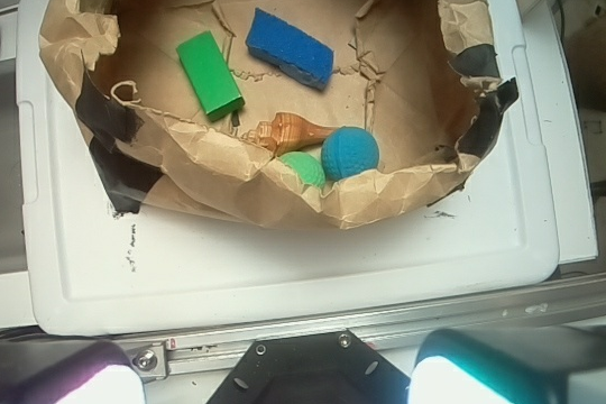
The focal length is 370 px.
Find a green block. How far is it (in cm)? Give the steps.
Pixel: (210, 74)
Edges: (191, 38), (228, 112)
Apparent size = sqrt((228 - 191)**2 + (112 - 38)**2) = 83 px
Actual size ~ 6.3 cm
Depth = focal length * actual size / apparent size = 370 * 6.3 / 83 = 28.1 cm
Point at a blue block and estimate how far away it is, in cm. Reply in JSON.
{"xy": [290, 48], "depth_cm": 26.9}
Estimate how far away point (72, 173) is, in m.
0.286
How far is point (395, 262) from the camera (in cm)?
27.6
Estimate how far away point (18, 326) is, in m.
0.286
